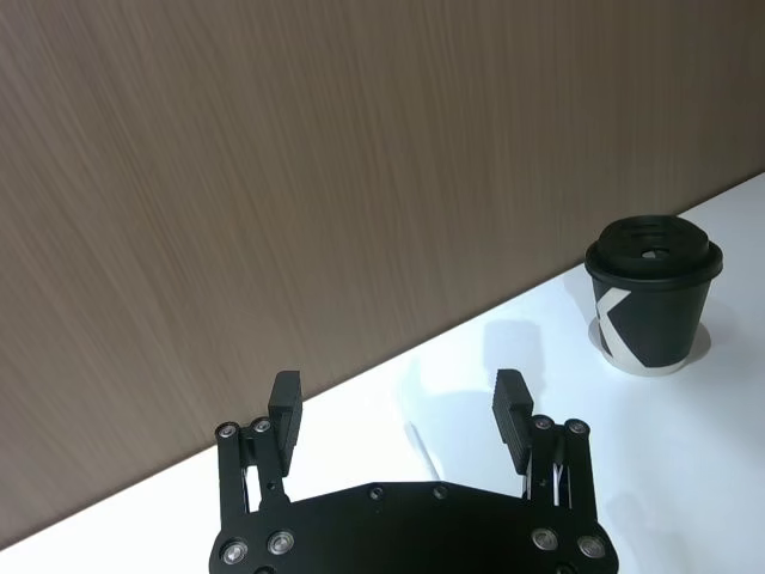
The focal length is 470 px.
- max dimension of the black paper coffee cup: 12.5 cm
